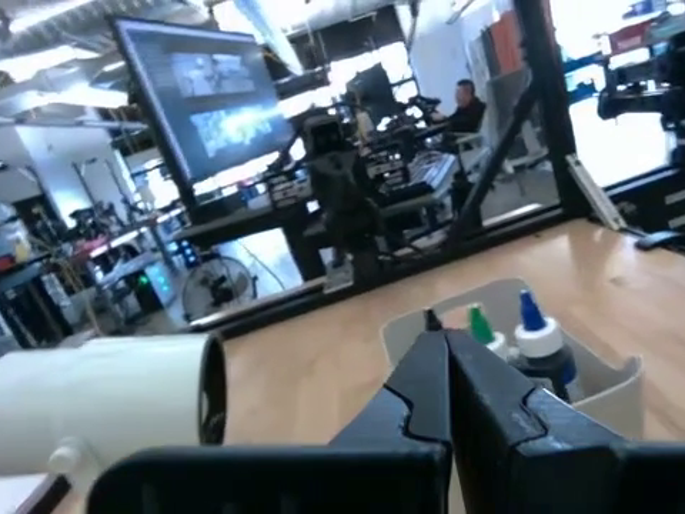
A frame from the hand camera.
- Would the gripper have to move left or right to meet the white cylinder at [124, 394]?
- left
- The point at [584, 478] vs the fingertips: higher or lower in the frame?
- lower
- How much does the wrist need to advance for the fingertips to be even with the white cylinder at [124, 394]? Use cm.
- 17.4 cm
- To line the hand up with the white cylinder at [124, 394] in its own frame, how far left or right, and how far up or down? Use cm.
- left: 20.1 cm, down: 14.2 cm
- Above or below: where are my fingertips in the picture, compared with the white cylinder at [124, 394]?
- above
